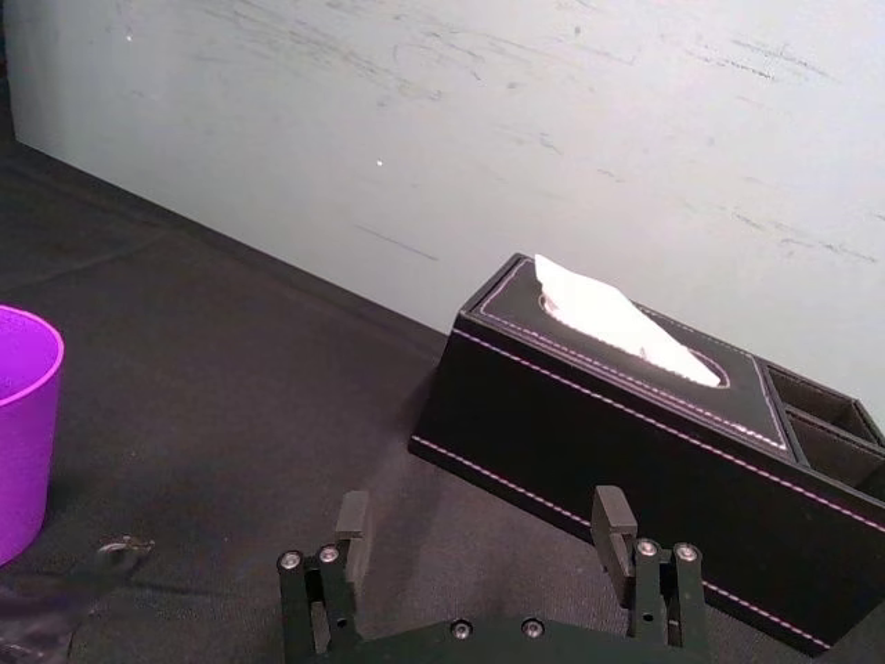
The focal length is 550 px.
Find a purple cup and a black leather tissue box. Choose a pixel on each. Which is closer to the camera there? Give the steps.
Purple cup: pixel (32, 346), depth ≈ 19.5 cm
Black leather tissue box: pixel (757, 469), depth ≈ 24.7 cm
Compare the depths: 19.5 < 24.7
Answer: purple cup
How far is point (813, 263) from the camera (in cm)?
56.8
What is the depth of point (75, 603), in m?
0.193
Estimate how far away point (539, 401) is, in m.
0.273
